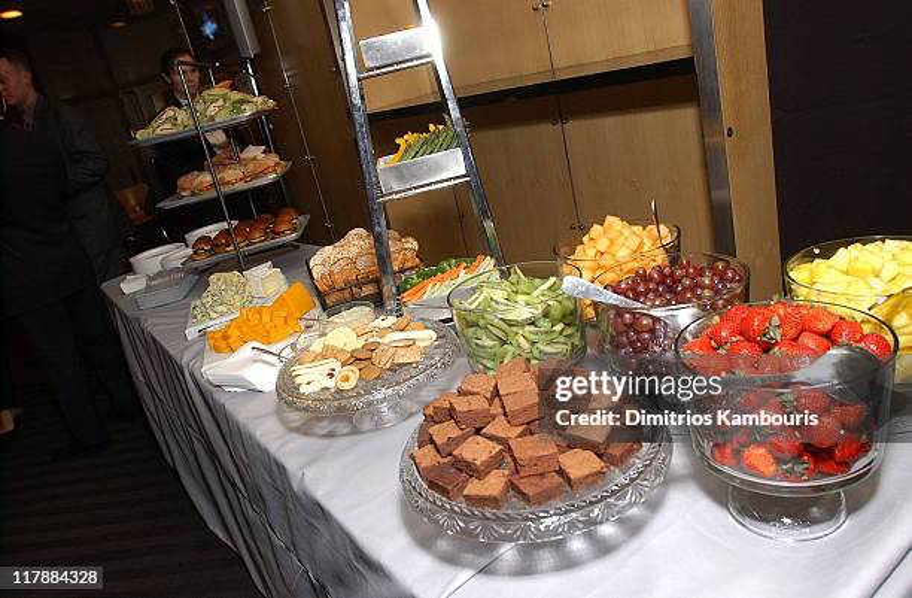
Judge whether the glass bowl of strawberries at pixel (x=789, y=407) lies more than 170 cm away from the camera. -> no
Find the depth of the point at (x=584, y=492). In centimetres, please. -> It's roughly 112.7 cm from the lens.
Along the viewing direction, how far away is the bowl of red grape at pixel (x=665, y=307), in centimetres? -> It's 129.0 cm away.
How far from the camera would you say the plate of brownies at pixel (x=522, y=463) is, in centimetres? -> The depth is 115.5 cm.
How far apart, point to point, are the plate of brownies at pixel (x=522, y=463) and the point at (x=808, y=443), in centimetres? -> I get 32.2 cm.
